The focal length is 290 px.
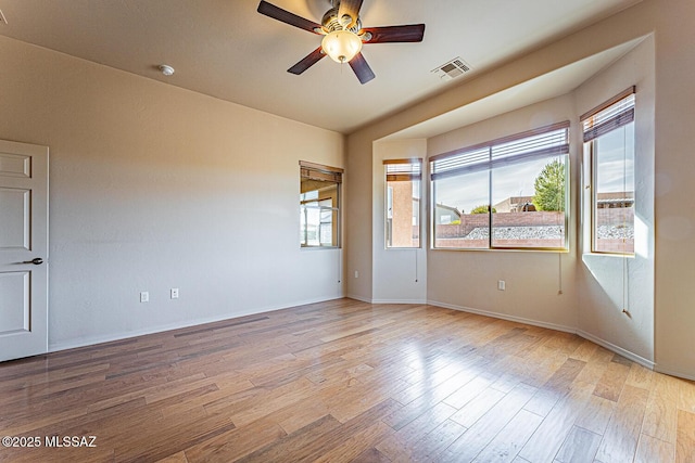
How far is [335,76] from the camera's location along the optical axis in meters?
3.43

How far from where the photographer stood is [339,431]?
1737 mm

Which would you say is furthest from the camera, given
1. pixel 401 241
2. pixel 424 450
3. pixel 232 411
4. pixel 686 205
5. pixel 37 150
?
pixel 401 241

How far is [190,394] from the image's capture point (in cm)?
214

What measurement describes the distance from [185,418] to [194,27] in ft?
10.3

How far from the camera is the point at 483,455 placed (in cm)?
154

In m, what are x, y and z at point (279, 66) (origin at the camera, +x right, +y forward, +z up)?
(-0.75, 3.24, 1.83)

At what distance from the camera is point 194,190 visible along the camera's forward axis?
12.4 feet

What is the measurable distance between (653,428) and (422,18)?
3342mm

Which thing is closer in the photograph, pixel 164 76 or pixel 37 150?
pixel 37 150

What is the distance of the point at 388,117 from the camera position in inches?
185

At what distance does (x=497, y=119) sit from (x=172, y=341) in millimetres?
4934

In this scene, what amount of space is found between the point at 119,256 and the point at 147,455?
2.47 metres

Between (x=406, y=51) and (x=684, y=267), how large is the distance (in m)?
3.02

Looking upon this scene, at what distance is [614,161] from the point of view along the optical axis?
298 cm

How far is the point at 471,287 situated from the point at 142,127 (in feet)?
15.7

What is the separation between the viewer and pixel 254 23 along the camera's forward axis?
258cm

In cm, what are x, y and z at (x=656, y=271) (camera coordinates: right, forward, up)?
(258, 244, -34)

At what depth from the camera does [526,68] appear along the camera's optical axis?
3090mm

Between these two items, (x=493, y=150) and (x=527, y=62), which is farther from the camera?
(x=493, y=150)

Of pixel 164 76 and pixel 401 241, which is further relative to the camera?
pixel 401 241

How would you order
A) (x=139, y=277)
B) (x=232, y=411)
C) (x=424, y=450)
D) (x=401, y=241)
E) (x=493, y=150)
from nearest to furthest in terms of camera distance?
(x=424, y=450)
(x=232, y=411)
(x=139, y=277)
(x=493, y=150)
(x=401, y=241)

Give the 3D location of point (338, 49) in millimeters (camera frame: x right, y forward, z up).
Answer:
(-73, 2305, 1438)
